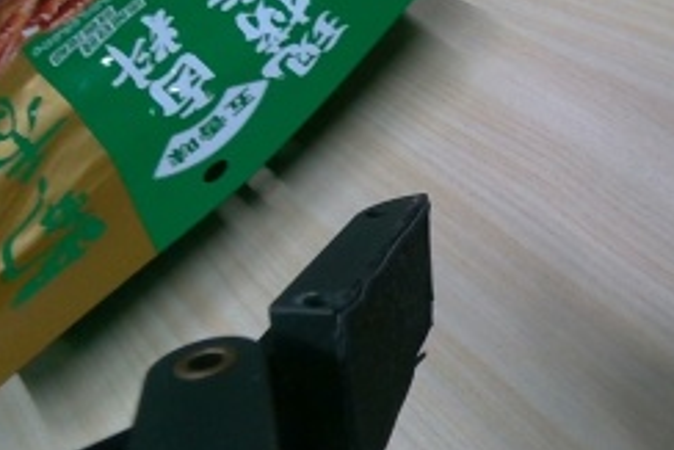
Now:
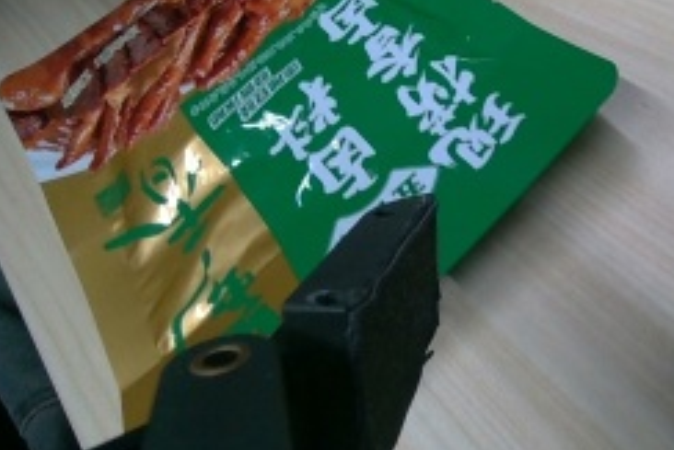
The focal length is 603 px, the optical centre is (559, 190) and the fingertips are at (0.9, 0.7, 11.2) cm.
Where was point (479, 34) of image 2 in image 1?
out of view
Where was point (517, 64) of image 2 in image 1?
out of view
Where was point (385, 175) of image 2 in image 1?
[220, 93]
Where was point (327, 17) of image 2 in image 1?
out of view
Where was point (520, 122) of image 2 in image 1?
[343, 32]
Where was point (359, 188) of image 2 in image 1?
[196, 107]
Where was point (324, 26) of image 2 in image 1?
out of view
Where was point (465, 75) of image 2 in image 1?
out of view
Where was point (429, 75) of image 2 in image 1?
[267, 2]
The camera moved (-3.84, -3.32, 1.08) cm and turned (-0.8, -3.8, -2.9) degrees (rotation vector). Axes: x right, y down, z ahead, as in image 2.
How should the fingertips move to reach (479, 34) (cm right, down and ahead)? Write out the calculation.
Match in image 1: out of view, so can't triangulate
Depth ≈ 19.7 cm
Right of the camera = (x - centre x) · depth / focal length = (479 - 559) · 19.7 / 603 = -2.6 cm
Down from the camera = (y - centre y) · depth / focal length = (34 - 190) · 19.7 / 603 = -5.1 cm
Offset = (right, down, depth) - fingertips = (-2.6, -5.1, 19.7) - (0.9, 0.7, 11.2) = (-3.5, -5.8, 8.5) cm
Between the fingers? no
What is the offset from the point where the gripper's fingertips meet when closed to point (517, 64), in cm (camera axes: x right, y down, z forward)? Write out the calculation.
Match in image 1: out of view, so can't triangulate
Depth ≈ 18.5 cm
Right of the camera = (x - centre x) · depth / focal length = (517 - 559) · 18.5 / 603 = -1.3 cm
Down from the camera = (y - centre y) · depth / focal length = (64 - 190) · 18.5 / 603 = -3.9 cm
Offset = (right, down, depth) - fingertips = (-1.3, -3.9, 18.5) - (0.9, 0.7, 11.2) = (-2.2, -4.6, 7.3) cm
Between the fingers? no
